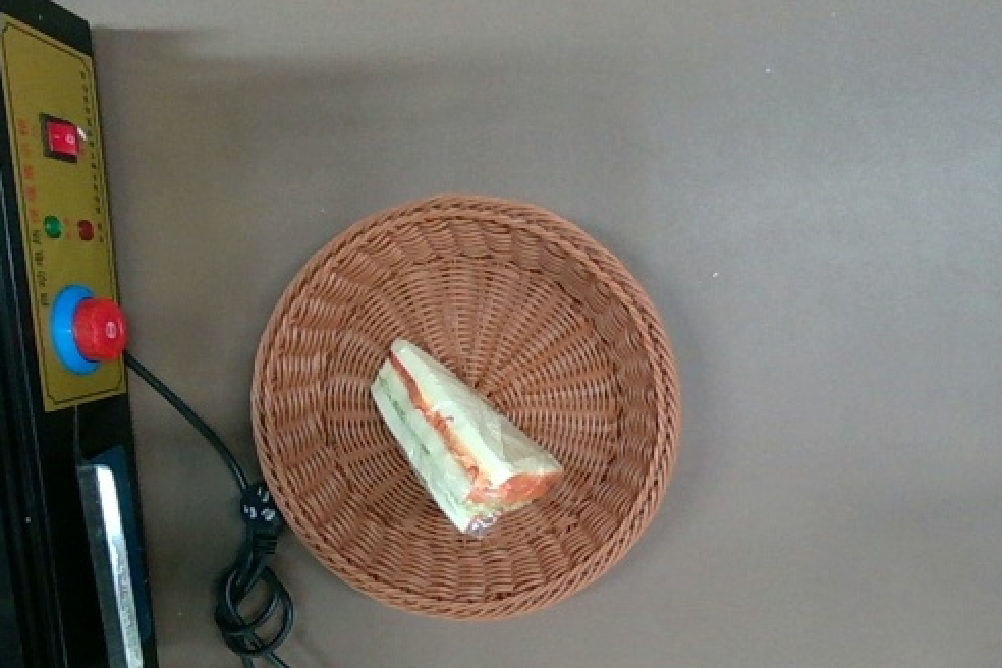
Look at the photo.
quick one: does the sandwich move right or left to get to the red button?
A) left
B) right
A

For a robot that picked up the black control box near <7, 355>, which way would it carry it to reach the sandwich, left or right in the frame?
A) right
B) left
A

I need to know whether the red button is narrow enough for fingers that open to 0.7 inches. Is it?
A) No
B) Yes
A

